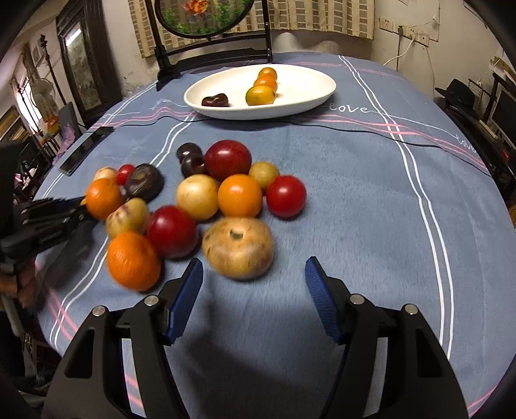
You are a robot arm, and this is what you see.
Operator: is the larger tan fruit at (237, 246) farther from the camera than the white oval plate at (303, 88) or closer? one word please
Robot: Closer
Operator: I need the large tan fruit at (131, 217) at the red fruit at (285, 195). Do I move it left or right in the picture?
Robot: Right
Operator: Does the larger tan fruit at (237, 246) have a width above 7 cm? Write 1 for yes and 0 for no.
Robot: 0
